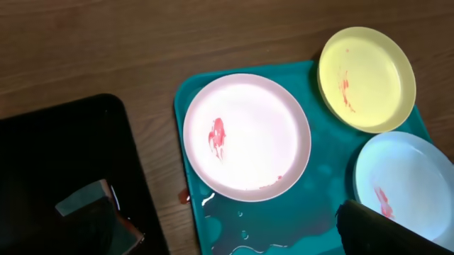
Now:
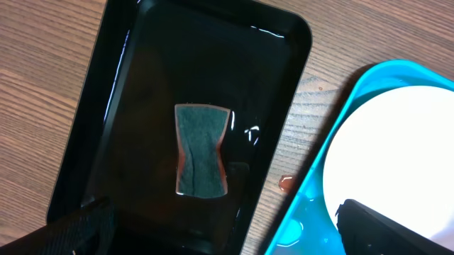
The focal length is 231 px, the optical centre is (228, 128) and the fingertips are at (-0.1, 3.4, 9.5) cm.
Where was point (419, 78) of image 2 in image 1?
[208, 79]
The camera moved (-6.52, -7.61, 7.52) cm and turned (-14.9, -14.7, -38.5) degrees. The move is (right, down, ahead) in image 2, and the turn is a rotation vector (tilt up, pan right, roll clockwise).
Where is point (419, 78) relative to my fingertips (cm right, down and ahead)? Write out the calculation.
In image 1: (208, 79)
Lens distortion: small
Without the rotation = (208, 79) rotated by (14.9, 14.7, 38.5) degrees = (326, 31)
Shift in x = 326 - 419 = -93 px
Pixels from centre = 326 - 228 = 98 px
Depth = (focal length × move right - pixels from centre × move ahead) / shift = (231 × (-6.52) - 98 × 7.52) / (-93) = (-1506.12 - 736.96) / (-93) = -2243.08 / (-93) = 24.1 cm
Right of the camera ≈ 20.2 cm
Down from the camera ≈ -5.3 cm
Offset = (right, down, depth) - fingertips = (20.2, -5.3, 24.1) - (-0.1, 3.4, 9.5) = (20.3, -8.7, 14.6) cm
Between the fingers? no
